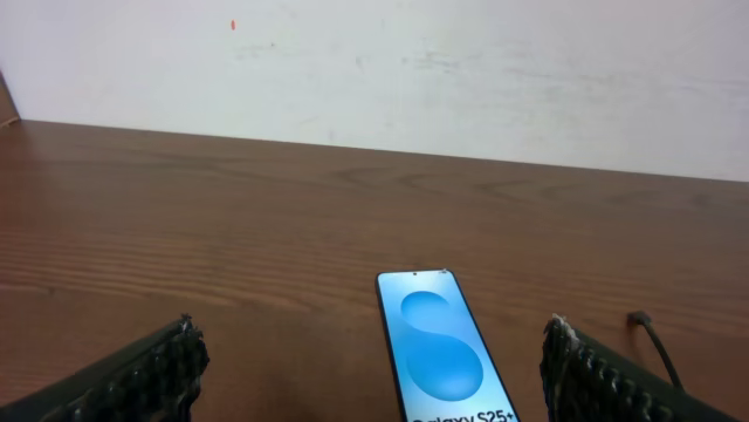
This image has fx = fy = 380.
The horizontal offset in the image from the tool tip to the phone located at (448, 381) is 5 centimetres to the right.
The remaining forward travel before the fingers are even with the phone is 12 centimetres.
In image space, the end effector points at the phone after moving down.
